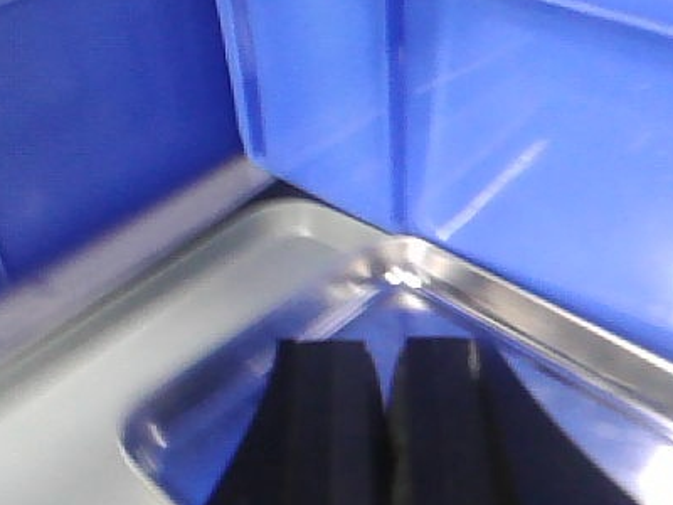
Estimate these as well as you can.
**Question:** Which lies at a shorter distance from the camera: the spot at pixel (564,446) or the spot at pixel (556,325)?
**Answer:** spot at pixel (564,446)

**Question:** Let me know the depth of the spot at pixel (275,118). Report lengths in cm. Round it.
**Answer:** 46

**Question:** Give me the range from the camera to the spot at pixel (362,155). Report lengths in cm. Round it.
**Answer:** 42

